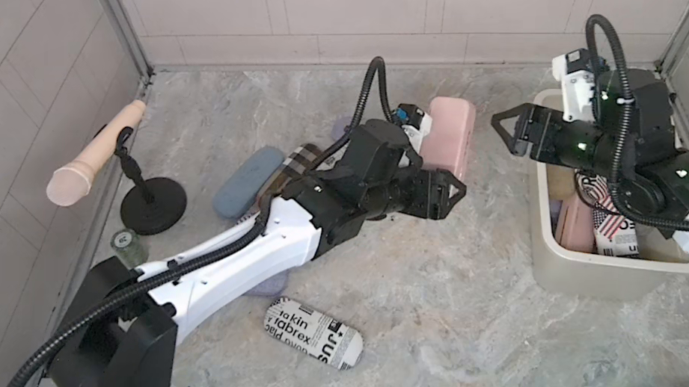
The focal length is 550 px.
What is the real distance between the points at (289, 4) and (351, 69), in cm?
19.7
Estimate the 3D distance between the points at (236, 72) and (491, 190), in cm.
60.2
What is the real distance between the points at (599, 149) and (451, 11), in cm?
60.4
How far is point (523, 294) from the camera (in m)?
0.90
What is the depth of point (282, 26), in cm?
117.5
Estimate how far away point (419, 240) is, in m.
0.96
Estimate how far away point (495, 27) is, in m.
1.19
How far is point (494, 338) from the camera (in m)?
0.85
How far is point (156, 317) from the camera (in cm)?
42.7
